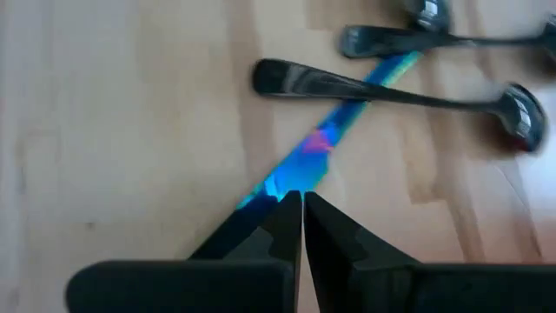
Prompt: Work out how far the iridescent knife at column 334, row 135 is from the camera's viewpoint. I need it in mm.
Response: I'd estimate 135 mm.

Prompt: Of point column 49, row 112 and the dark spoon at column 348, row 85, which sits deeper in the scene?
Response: My answer is the dark spoon at column 348, row 85.

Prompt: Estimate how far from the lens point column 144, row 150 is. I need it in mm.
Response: It's about 115 mm away.

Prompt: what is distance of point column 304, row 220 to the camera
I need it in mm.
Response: Somewhere near 93 mm.

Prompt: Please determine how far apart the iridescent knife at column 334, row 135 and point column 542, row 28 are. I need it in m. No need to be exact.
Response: The distance is about 0.18 m.

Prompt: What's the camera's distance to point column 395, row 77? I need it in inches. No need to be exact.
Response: Roughly 6 in.

